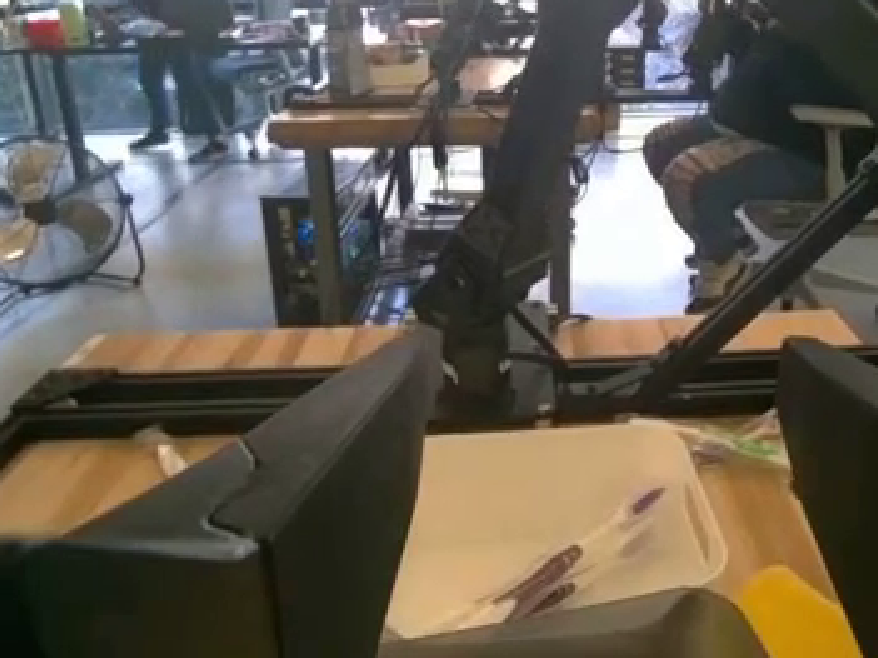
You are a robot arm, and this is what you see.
[request] Compared with the jaws, is the yellow cloth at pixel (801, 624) on the left or the right?
A) right
B) left
[reply] A
